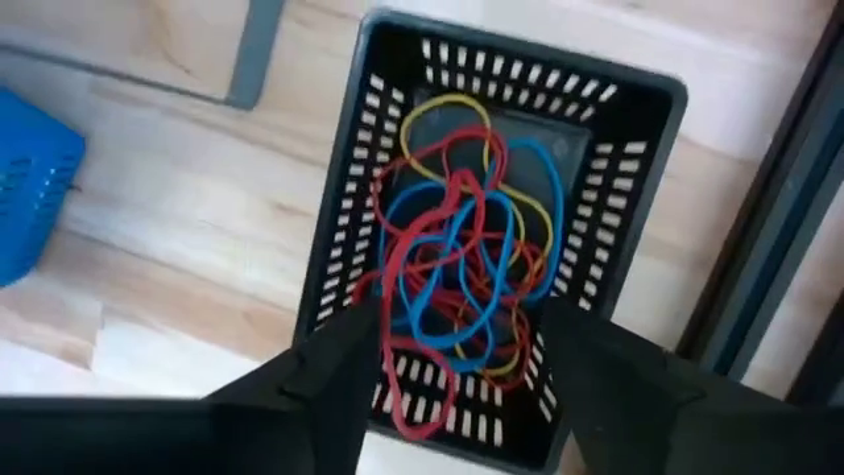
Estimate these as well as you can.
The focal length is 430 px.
If this photo were cut into a left photo and a right photo, which one, right or left, would the black bin near (594, 106) mostly fit into?
Answer:
Right.
Sweeping sideways from the photo's centre, which direction gets you to the black bin near (594, 106) before you hit the edge, right or left?
Answer:
Right.
